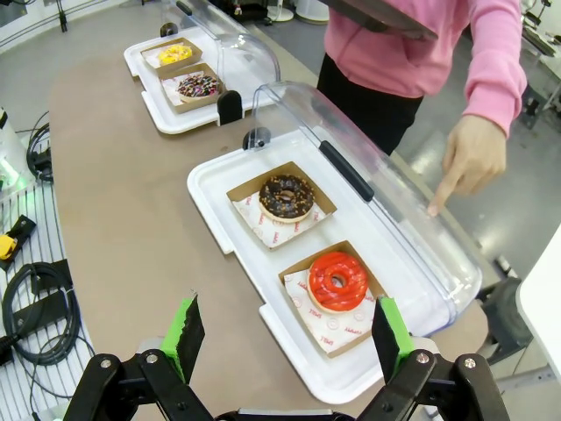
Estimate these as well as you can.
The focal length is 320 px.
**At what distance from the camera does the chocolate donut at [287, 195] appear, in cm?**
53.8

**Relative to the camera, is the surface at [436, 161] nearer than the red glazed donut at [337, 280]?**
No.

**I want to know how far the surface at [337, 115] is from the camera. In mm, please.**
444

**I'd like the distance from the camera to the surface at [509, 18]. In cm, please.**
36.2

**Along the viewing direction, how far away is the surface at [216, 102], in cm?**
67.1

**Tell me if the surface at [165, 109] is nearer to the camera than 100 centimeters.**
Yes.

